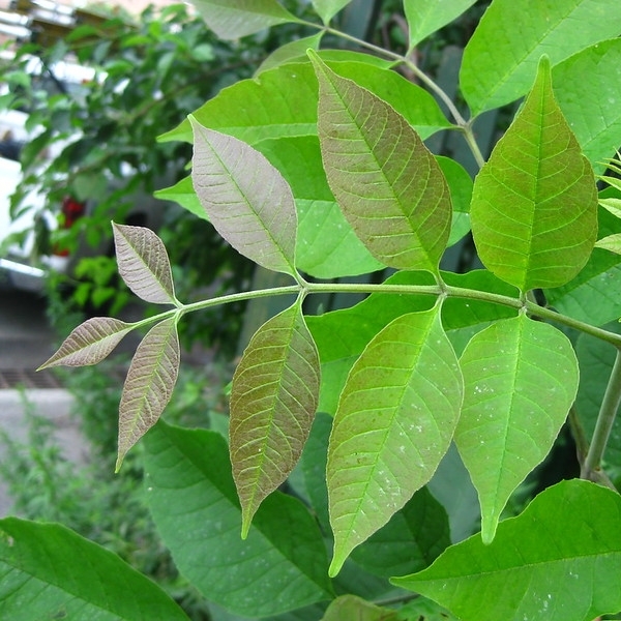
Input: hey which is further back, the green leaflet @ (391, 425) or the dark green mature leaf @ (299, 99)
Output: the dark green mature leaf
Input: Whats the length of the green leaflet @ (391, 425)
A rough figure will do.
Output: roughly 8 cm
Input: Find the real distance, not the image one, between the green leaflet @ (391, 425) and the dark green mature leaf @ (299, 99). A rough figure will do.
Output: roughly 16 cm
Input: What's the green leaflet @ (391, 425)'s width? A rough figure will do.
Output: roughly 3 cm
